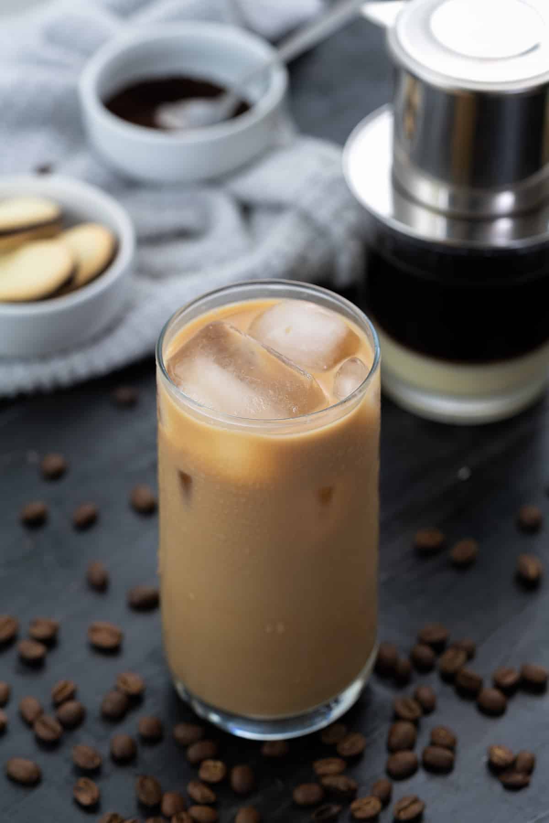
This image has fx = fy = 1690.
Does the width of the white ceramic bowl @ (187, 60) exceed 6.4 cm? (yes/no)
Yes

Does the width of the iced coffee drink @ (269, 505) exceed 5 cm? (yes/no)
Yes

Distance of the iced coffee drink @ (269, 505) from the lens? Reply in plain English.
The camera is 47.8 cm from the iced coffee drink @ (269, 505).

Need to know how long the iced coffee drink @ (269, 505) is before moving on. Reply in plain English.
Maybe 13.3 cm.

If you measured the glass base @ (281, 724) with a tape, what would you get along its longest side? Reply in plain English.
I'd say 5.0 cm.

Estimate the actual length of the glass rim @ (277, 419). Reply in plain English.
Approximately 6.2 cm.

